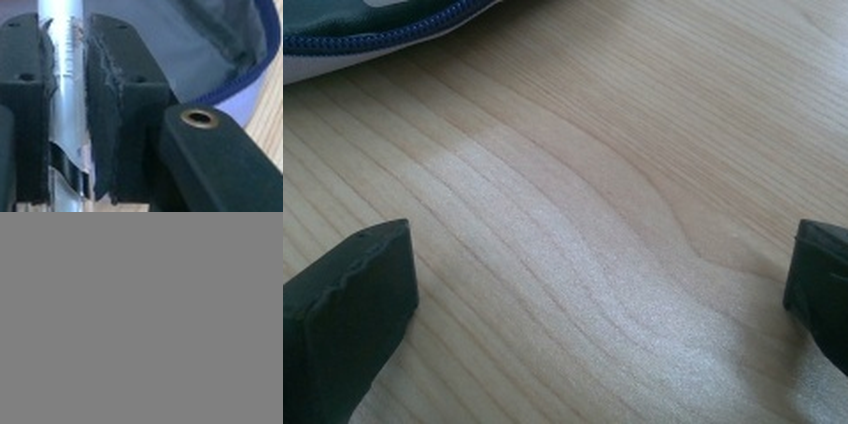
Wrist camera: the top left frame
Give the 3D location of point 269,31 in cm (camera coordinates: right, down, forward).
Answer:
(5.2, -3.2, 19.7)

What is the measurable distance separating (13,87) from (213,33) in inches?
6.29

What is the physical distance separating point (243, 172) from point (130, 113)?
0.022 m

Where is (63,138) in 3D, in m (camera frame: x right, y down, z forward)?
(-0.016, 0.007, 0.091)

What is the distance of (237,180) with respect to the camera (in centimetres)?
6.6

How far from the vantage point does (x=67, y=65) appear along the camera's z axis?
0.319 feet

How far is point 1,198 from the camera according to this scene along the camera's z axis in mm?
57

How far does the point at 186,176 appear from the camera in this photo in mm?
70

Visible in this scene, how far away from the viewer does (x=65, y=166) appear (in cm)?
8.9

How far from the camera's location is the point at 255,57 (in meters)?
0.206

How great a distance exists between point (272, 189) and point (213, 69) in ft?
0.498

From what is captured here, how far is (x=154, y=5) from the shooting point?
226mm

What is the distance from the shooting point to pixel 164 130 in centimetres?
7.8

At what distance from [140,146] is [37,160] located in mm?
19

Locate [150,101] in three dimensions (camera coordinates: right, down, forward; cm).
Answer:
(0.1, -0.1, 8.2)

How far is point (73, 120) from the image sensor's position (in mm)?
94
